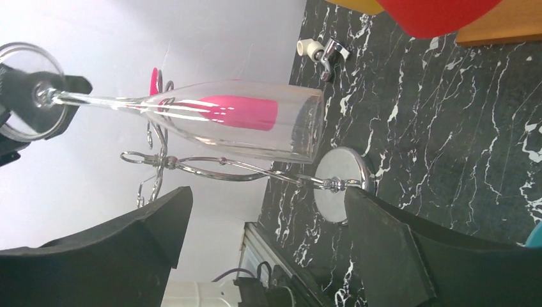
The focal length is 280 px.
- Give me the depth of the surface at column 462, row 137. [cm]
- Approx. 33.8 cm
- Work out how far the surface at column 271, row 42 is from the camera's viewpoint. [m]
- Approx. 0.796 m
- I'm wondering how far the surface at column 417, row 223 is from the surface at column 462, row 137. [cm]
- Approx. 31.4 cm
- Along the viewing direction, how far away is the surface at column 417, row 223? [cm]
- Approx. 9.0 cm
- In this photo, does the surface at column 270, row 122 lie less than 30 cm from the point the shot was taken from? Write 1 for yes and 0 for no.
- 1
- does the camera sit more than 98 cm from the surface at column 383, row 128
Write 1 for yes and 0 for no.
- 0
